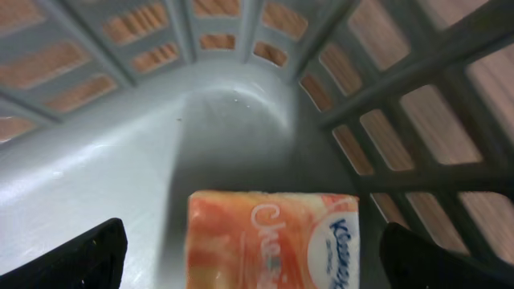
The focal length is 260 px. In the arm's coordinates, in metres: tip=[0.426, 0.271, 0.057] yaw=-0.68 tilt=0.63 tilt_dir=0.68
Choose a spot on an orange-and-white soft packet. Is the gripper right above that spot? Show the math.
Orange-and-white soft packet: at (270, 241)
Spot straight below the gripper: (255, 235)
Gap right in the image: about 0.006 m
Gap up in the image: about -0.003 m
Image right, in the arm's axes = (cos(yaw), sin(yaw)) = (cos(-0.68), sin(-0.68)) = (0.778, -0.629)
Image up, in the arm's axes = (-sin(yaw), cos(yaw)) = (0.629, 0.778)
Move = gap right * image right + gap up * image up = 0.006 * (0.778, -0.629) + (-0.003) * (0.629, 0.778) = (0.003, -0.006) m
Target = tip + move = (0.426, 0.271) + (0.003, -0.006) = (0.429, 0.265) m
Length of the move = sqrt(0.003^2 + (-0.006)^2) = 0.007 m
Lined up (within 0.02 m)? 0.007 < 0.02, so yes
